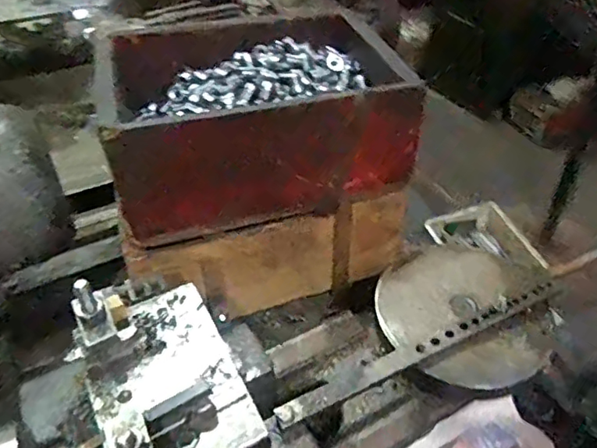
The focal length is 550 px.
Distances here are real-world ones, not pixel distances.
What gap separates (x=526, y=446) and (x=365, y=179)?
0.344 m

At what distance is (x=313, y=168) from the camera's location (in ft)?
2.062

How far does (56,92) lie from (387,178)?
84.7 centimetres

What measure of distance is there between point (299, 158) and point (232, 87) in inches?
6.17

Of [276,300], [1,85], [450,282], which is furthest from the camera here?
[1,85]

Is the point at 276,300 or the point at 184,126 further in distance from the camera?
the point at 276,300

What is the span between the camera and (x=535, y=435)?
614mm

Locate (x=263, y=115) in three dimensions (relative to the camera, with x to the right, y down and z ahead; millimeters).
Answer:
(-35, -114, 568)

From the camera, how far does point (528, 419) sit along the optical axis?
628 millimetres

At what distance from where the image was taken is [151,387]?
18.83 inches

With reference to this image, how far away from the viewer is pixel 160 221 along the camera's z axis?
2.036 feet

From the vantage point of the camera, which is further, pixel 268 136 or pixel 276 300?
pixel 276 300

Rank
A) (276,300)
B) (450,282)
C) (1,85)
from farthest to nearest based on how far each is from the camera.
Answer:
(1,85) > (276,300) > (450,282)

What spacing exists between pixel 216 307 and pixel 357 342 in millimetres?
207

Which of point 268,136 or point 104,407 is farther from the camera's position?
point 268,136

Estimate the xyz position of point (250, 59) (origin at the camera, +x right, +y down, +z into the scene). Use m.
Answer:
(-0.063, -0.221, 0.721)

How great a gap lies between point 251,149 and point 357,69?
0.230m

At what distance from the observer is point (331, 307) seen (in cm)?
77.5

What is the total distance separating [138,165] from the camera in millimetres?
570

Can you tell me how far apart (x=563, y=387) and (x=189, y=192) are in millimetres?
506

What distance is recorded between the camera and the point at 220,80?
2.319ft

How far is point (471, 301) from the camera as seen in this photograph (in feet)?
1.947

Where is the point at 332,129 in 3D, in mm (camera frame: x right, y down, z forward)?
(40, -105, 597)
